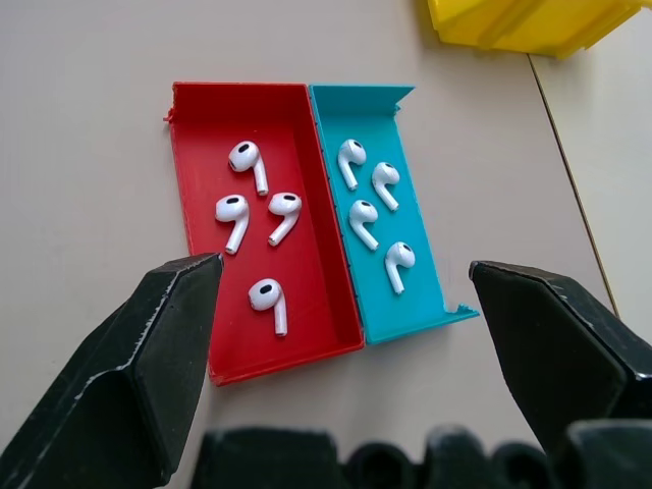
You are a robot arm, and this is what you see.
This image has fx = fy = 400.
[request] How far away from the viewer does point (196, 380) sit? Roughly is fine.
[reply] 3 in.
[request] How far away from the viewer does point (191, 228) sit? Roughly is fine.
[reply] 8 in.
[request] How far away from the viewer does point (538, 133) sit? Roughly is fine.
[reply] 13 in.
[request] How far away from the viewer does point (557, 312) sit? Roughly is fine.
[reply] 3 in.
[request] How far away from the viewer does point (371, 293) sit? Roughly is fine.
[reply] 9 in.
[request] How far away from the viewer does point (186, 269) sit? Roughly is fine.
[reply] 3 in.
